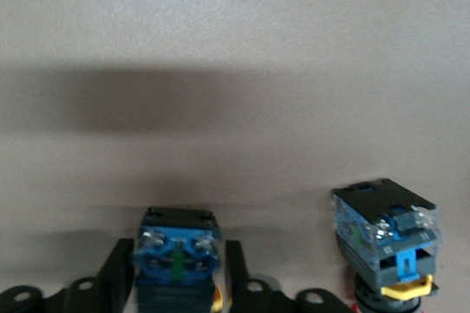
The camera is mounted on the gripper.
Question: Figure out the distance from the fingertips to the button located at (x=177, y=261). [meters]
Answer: 0.028 m

